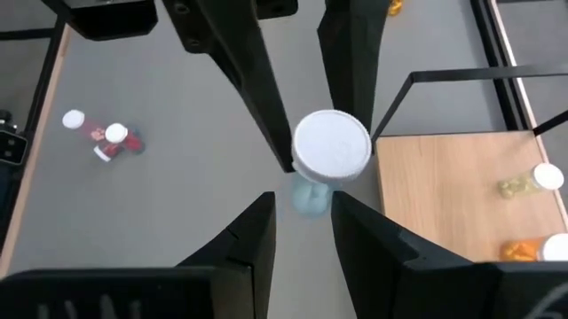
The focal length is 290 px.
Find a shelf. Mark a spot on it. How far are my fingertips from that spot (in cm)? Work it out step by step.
Where the fingertips would meet: at (310, 207), depth ≈ 10.9 cm
Shelf: at (444, 190), depth ≈ 34.1 cm
Ahead = object depth - fingertip depth = 34.1 - 10.9 = 23.2 cm
Right of the fingertips ≈ 18.2 cm
Down from the fingertips ≈ 2.0 cm
Distance = sqrt(ahead^2 + right^2 + down^2) = sqrt(23.2^2 + 18.2^2 + 2.0^2) = 29.6 cm
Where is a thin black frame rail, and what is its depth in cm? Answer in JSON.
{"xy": [444, 78], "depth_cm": 23.9}
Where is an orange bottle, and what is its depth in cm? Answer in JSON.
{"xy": [525, 251], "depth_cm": 28.3}
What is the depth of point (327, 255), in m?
0.370
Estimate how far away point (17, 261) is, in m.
0.396
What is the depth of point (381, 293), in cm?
6.6
